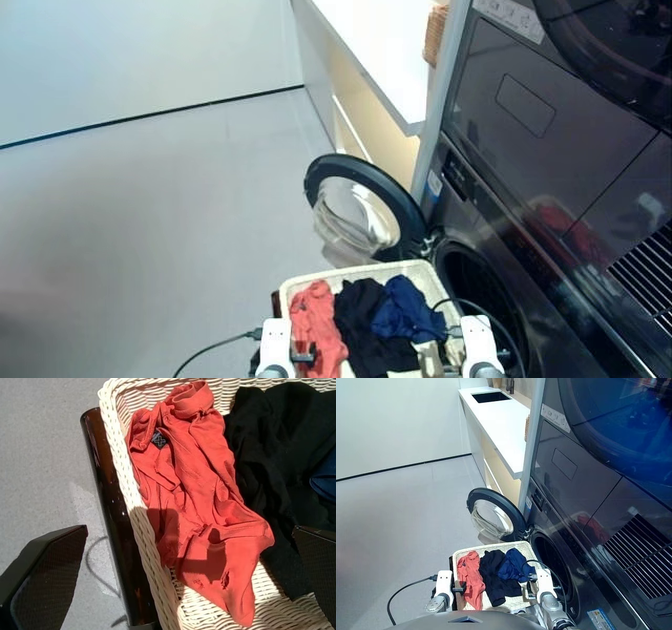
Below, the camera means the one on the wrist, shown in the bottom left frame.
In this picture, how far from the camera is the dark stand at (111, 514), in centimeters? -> 29.7 centimeters
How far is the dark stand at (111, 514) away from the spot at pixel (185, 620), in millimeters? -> 149 millimeters
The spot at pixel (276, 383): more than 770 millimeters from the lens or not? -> no
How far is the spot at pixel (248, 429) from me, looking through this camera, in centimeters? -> 29.2 centimeters
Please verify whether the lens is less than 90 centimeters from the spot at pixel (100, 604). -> yes
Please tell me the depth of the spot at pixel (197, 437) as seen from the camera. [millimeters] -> 272 millimeters
